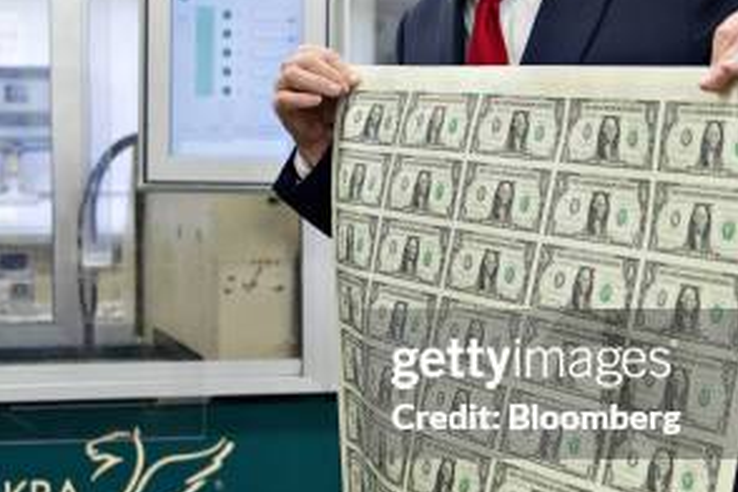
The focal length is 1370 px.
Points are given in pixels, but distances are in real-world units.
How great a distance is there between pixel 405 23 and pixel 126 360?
3.44 ft

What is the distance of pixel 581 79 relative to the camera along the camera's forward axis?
1.13m

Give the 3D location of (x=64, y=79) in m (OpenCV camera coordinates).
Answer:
(-0.55, -0.30, 2.43)

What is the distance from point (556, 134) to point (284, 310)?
1.37 meters

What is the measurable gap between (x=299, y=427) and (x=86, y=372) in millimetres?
389

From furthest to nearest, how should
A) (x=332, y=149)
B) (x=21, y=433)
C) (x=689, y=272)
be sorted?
(x=21, y=433), (x=332, y=149), (x=689, y=272)

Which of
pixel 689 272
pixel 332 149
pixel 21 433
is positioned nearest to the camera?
pixel 689 272

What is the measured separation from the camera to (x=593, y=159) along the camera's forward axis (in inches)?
44.6

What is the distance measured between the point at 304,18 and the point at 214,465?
0.79 meters

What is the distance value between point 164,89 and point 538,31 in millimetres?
1187

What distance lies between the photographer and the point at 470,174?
1.23 meters

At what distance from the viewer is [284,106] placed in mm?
1407

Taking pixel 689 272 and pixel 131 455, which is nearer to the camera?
pixel 689 272

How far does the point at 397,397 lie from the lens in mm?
1294

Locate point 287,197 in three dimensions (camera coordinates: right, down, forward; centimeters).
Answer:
(-9, -5, 150)

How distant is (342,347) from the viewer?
1404 millimetres

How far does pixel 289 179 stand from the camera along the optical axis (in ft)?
4.90

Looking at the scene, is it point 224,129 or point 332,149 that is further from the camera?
point 224,129

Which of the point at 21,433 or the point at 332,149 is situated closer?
the point at 332,149

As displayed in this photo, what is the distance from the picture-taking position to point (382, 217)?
1.32 metres

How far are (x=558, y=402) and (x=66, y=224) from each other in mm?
1477

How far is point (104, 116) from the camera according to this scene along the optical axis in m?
2.45

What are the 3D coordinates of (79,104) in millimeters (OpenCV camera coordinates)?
(-525, -257, 2439)
